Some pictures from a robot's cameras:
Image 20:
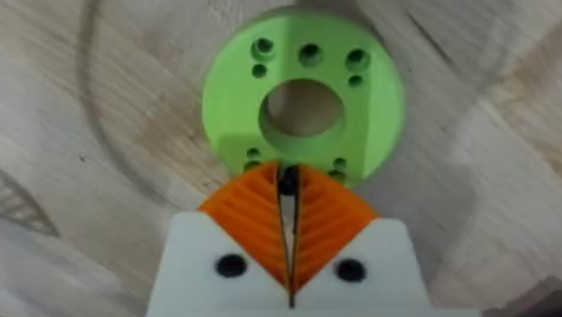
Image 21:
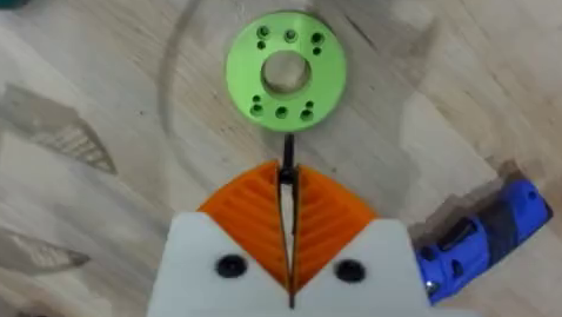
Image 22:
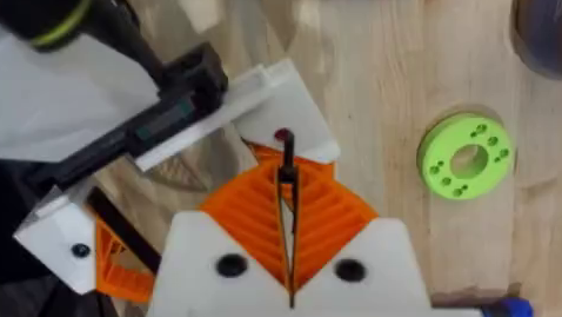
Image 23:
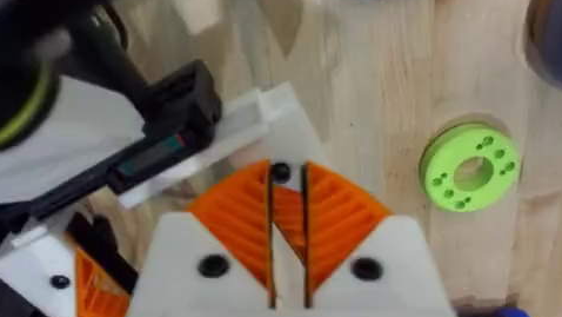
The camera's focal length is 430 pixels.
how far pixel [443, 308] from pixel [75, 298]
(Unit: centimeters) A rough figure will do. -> 19
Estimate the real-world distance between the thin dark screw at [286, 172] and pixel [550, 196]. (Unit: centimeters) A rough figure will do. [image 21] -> 30
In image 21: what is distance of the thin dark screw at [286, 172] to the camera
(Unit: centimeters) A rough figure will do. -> 19
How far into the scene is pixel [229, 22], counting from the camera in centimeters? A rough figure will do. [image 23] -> 34
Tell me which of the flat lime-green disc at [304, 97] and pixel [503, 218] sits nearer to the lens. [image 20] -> flat lime-green disc at [304, 97]
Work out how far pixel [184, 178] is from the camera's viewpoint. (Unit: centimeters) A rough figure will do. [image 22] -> 42
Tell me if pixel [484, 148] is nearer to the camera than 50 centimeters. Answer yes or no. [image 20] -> yes
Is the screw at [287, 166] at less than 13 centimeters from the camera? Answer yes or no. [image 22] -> no
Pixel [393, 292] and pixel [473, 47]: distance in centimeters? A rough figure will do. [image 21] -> 26
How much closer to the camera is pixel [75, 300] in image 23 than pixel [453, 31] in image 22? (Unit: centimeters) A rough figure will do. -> 15
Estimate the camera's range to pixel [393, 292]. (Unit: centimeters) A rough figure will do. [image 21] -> 13
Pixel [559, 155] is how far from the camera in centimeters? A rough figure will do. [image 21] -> 36
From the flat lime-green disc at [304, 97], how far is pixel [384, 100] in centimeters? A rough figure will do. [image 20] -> 4
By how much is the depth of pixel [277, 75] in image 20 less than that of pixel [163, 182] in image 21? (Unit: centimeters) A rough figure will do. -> 19
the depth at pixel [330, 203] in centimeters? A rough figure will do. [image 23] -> 17
